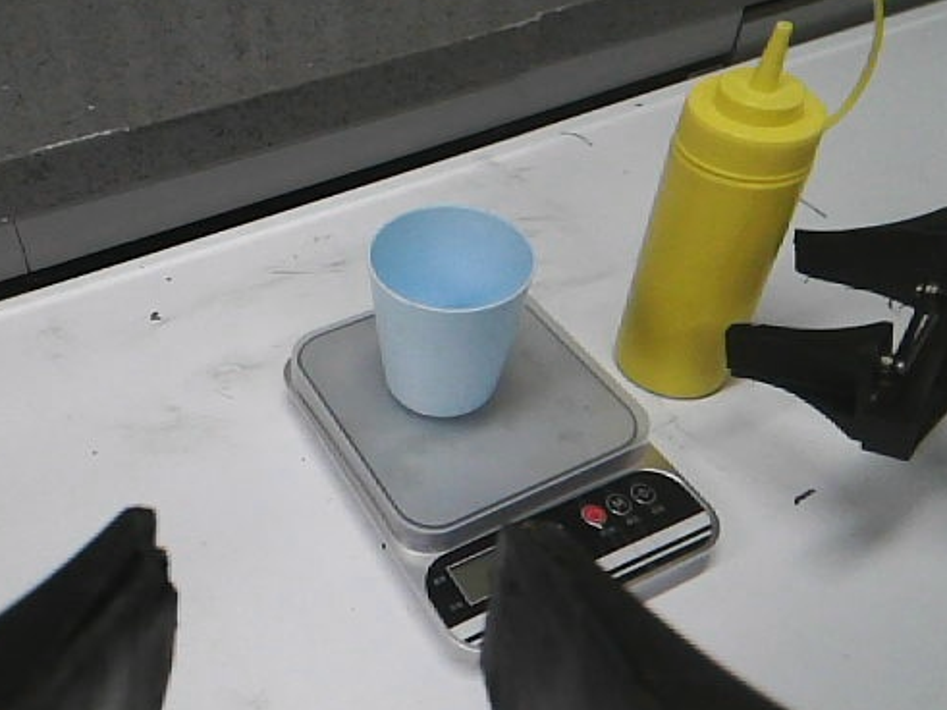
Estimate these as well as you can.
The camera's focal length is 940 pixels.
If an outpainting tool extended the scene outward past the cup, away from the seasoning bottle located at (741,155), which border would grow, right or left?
left
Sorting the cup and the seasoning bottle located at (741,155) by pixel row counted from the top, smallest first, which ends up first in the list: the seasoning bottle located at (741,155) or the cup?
the seasoning bottle
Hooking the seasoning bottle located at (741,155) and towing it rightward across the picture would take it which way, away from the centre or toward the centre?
away from the centre
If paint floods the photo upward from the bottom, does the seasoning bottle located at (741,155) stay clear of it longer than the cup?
yes
